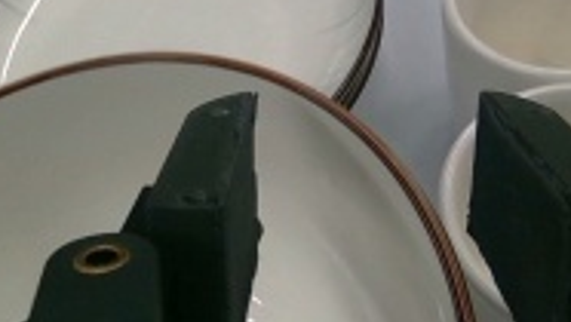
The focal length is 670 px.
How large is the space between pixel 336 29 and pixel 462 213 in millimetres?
114

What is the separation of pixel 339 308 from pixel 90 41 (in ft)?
0.630

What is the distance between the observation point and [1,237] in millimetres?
142

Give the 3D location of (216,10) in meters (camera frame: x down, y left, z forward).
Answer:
(-0.064, 0.029, 0.279)

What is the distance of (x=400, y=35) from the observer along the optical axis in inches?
10.45

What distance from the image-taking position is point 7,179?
0.444 feet

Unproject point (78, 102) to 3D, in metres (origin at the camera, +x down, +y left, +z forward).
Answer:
(-0.011, 0.039, 0.128)

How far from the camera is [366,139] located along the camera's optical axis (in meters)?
0.104

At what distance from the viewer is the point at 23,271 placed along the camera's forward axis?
14.1 cm

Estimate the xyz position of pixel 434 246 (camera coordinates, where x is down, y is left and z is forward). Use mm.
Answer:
(12, -21, 95)

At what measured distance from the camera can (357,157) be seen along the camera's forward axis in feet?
0.358

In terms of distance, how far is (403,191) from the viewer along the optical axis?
99mm

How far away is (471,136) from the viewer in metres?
0.159

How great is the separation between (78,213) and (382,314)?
64 millimetres

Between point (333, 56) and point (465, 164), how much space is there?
0.093 m

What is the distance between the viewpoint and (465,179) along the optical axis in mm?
157

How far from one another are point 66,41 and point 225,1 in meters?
0.073
